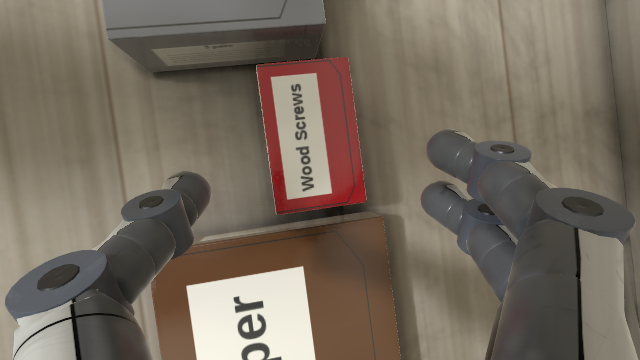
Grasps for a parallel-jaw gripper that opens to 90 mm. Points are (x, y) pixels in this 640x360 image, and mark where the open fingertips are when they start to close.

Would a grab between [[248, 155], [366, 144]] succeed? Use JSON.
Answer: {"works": true}

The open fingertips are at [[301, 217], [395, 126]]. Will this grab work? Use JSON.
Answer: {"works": false, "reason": "finger_hits_object"}

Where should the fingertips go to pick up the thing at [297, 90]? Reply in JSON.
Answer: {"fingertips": [[249, 148], [363, 134]]}

